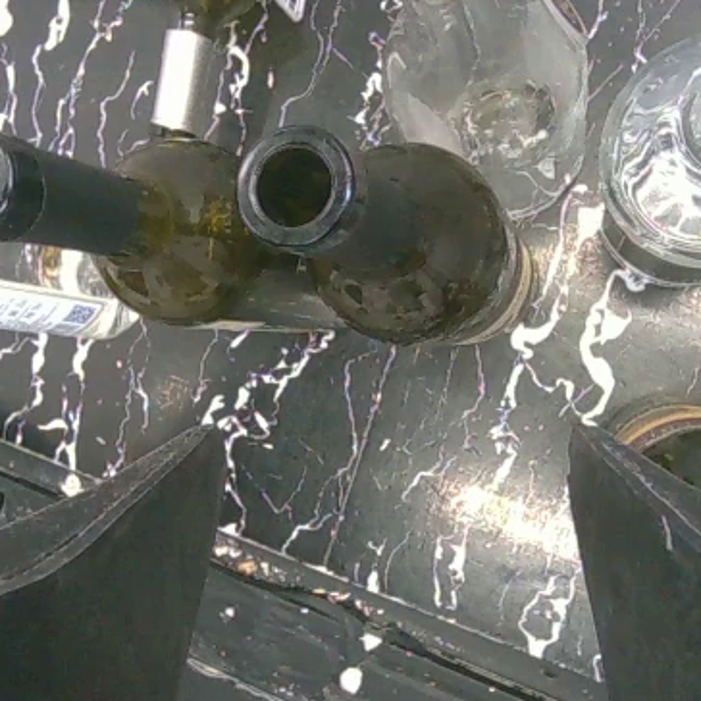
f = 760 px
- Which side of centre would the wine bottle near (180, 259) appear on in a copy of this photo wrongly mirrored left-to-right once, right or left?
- Right
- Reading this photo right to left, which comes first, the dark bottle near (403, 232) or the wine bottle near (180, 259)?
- The dark bottle
